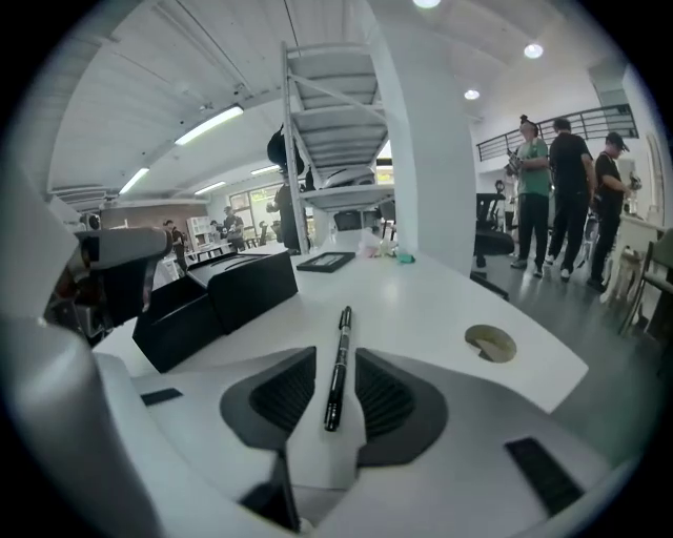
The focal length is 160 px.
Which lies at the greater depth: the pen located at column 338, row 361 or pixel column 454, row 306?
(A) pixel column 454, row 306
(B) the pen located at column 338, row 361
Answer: (A) pixel column 454, row 306
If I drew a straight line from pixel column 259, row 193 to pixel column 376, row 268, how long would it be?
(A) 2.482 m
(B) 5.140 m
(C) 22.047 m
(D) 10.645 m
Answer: (B) 5.140 m
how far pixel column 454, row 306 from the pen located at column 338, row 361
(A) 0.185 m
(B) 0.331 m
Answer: (A) 0.185 m
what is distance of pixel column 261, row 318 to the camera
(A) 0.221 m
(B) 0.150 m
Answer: (A) 0.221 m
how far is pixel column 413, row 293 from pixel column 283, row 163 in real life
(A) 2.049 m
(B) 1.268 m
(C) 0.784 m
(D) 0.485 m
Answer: (C) 0.784 m
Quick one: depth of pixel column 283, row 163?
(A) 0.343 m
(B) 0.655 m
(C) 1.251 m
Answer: (B) 0.655 m
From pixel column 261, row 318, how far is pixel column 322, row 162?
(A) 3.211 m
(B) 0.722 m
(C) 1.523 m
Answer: (C) 1.523 m
